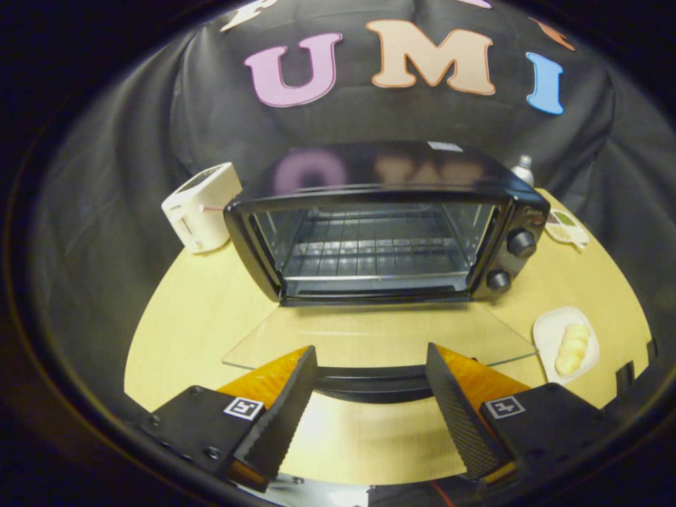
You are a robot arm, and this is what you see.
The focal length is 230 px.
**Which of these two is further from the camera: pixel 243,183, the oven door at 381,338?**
Pixel 243,183

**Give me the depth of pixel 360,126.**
556 millimetres

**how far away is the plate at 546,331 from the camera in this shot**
220 millimetres

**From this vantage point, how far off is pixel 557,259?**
329 millimetres

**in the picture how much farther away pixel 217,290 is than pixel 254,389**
305 millimetres

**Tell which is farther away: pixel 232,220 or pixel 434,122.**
Pixel 434,122

